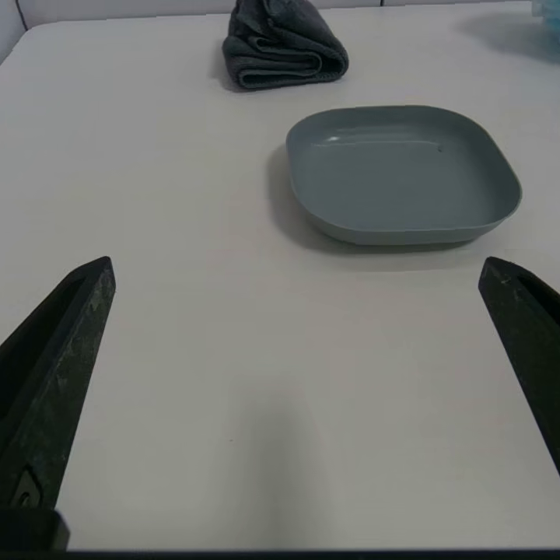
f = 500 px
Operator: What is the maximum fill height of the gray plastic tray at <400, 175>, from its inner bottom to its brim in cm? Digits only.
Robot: 2
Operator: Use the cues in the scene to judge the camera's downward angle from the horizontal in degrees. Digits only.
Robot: 47
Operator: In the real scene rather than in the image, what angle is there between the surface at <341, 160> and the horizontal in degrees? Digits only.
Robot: 2
